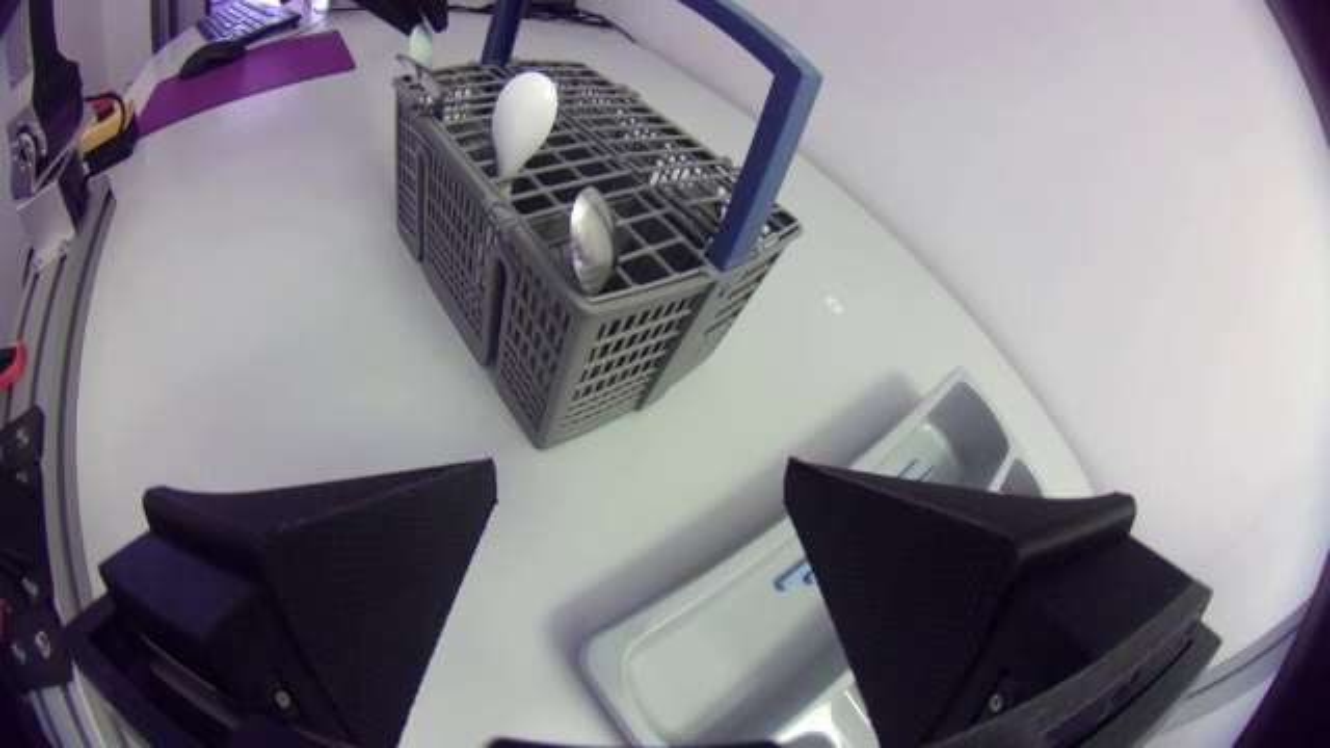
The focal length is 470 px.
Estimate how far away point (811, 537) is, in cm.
8.4
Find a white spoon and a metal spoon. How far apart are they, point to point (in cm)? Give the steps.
White spoon: at (520, 104), depth ≈ 16.9 cm
Metal spoon: at (589, 235), depth ≈ 14.3 cm
Difference across the image ≈ 7.2 cm
Depth difference = 16.9 - 14.3 = 2.6 cm
Distance = √(difference across the image² + depth difference²) = √(7.2² + 2.6²) = 7.7 cm
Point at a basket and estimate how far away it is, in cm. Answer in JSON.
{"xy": [562, 312], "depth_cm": 17.3}
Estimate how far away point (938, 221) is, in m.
0.545
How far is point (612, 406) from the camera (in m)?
0.246
